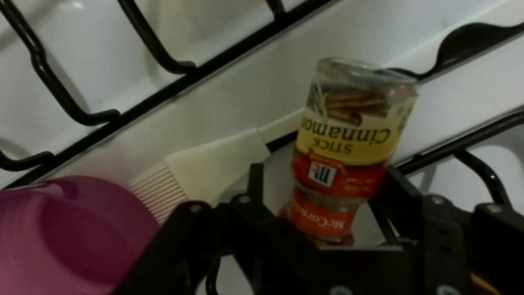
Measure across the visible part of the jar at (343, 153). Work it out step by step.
True size ≈ 4.6 cm
Edges: (296, 139), (386, 167)
Size in the image = sqrt((386 - 296)^2 + (167 - 139)^2) = 94 px
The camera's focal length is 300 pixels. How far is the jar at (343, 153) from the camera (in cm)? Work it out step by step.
Distance = focal length * true size / size in the image = 300 * 4.6 / 94 = 14.7 cm
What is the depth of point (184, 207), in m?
0.115
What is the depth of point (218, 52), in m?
0.187
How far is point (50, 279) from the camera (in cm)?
21.7
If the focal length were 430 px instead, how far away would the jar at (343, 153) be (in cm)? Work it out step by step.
Distance = focal length * true size / size in the image = 430 * 4.6 / 94 = 21.0 cm
